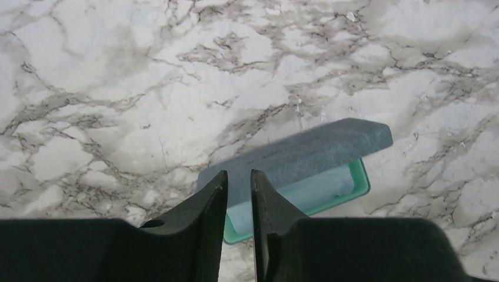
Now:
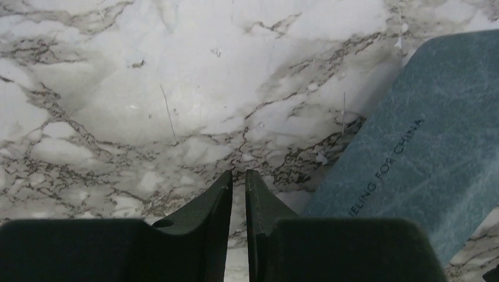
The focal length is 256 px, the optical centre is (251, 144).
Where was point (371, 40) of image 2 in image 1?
[281, 108]
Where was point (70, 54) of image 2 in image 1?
[109, 122]
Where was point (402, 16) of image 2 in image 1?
[297, 95]
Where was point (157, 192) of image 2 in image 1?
[155, 203]
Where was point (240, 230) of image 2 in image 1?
hidden
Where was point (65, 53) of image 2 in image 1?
[106, 122]
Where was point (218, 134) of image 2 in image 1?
[193, 165]
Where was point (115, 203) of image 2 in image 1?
[128, 211]
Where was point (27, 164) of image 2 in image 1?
[77, 187]
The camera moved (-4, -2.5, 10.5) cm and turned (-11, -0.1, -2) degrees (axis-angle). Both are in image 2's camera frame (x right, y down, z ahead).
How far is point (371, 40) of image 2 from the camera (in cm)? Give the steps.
Same point in image 1: (281, 108)
Lens distortion: small
Without the rotation = (281, 108) rotated by (11, 0.1, 2) degrees = (285, 57)
Parallax in x = 285 − 371 = -86 px
Pixels from centre = 285 − 251 = 34 px
Depth = (focal length × move right − pixels from centre × move ahead) / parallax = (256 × (-4) − 34 × 10.5) / (-86) = (-1024 − 357) / (-86) = -1381 / (-86) = 16.1 cm
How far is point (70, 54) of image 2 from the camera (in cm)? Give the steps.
Same point in image 1: (109, 122)
Lens distortion: small
Without the rotation = (109, 122) rotated by (11, 0.1, 2) degrees = (106, 66)
Parallax in x = 106 − 70 = 36 px
Pixels from centre = 106 − 251 = -145 px
Depth = (focal length × move right − pixels from centre × move ahead) / parallax = (256 × (-4) − (-145) × 10.5) / 36 = (-1024 − (-1522.5)) / 36 = 498.5 / 36 = 13.8 cm
